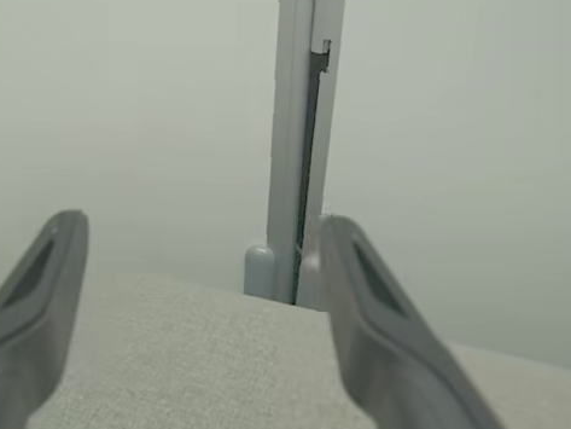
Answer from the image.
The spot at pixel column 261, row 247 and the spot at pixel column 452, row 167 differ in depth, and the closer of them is the spot at pixel column 452, row 167.
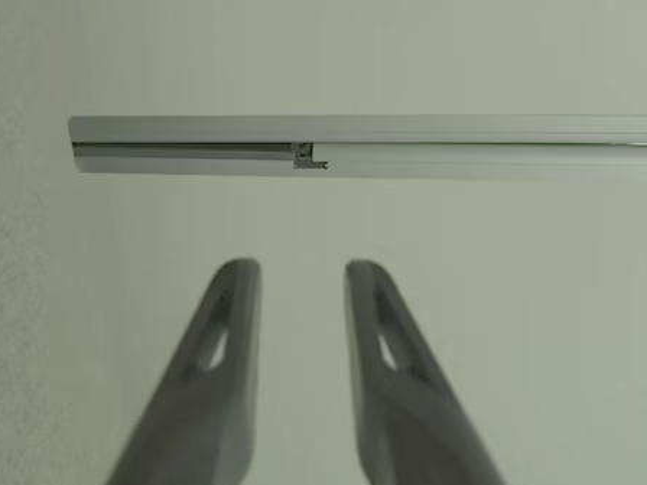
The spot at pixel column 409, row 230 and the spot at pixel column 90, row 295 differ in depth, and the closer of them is the spot at pixel column 90, row 295.
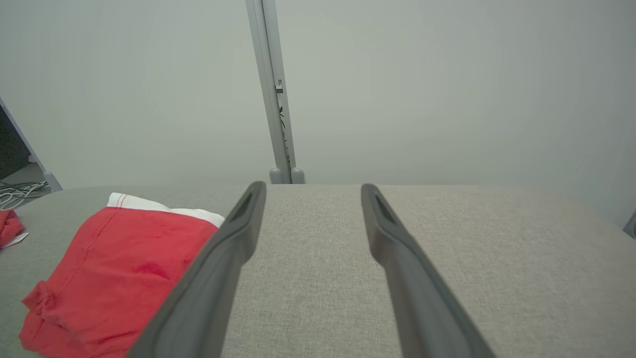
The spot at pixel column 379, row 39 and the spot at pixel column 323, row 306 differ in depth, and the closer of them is the spot at pixel column 323, row 306.
